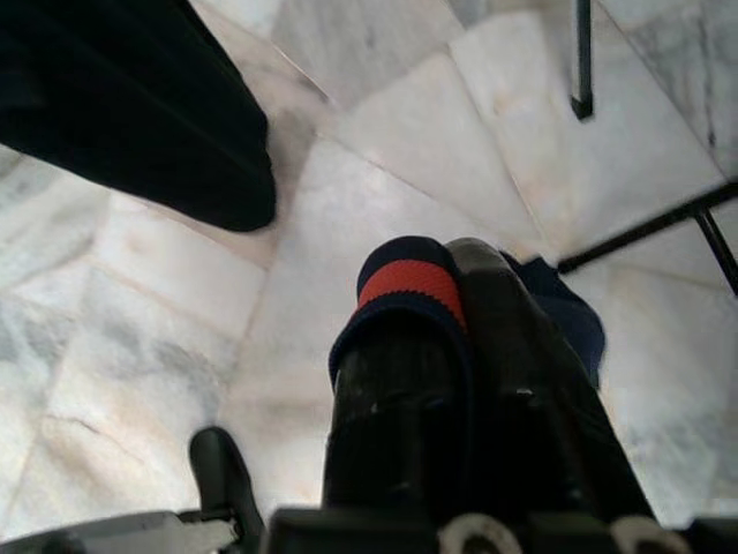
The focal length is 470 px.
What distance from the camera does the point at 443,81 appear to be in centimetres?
72.5

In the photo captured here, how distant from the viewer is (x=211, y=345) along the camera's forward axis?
698mm

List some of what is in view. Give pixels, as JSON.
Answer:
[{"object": "navy garment", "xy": [403, 296]}]

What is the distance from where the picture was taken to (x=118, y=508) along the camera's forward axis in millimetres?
671

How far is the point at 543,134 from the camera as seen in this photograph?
0.70 metres

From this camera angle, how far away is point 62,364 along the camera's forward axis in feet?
2.33

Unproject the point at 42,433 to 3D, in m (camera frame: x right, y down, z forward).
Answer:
(-0.503, 0.250, 0.706)

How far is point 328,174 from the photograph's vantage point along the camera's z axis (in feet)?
2.37

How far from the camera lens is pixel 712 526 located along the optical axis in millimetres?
67

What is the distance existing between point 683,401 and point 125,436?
79.5 cm

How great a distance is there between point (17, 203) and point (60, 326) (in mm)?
245

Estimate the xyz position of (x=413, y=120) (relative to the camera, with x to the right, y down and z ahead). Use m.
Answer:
(0.068, -0.233, 0.719)

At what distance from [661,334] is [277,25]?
77.0 cm

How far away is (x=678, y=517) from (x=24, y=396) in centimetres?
94.8

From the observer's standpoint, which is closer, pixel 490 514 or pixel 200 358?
pixel 490 514

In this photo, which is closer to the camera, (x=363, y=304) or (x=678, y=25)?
(x=363, y=304)

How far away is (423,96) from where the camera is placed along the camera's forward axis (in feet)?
2.38
